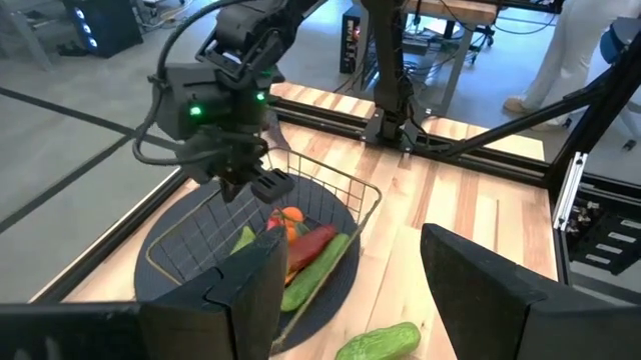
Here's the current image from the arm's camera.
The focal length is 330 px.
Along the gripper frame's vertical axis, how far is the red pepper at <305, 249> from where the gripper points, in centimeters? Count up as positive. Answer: -22
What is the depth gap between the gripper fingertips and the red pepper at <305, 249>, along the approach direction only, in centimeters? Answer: 36
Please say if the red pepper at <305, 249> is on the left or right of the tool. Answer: left
